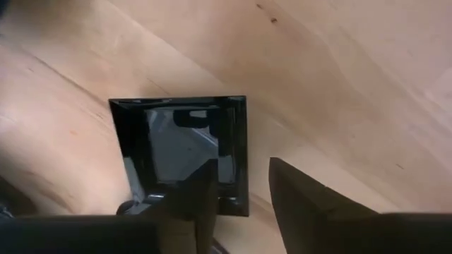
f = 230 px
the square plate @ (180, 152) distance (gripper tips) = 0.038m.
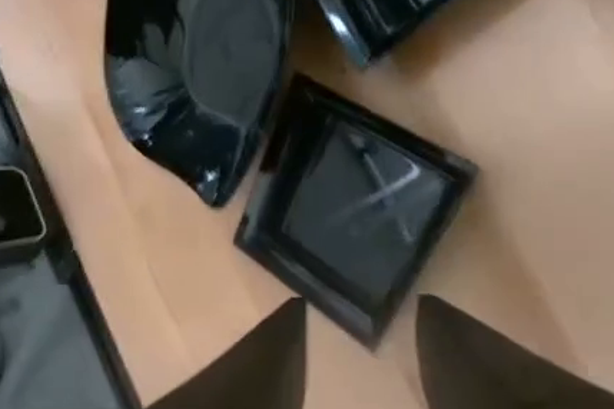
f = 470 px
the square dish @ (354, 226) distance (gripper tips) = 0.039m.
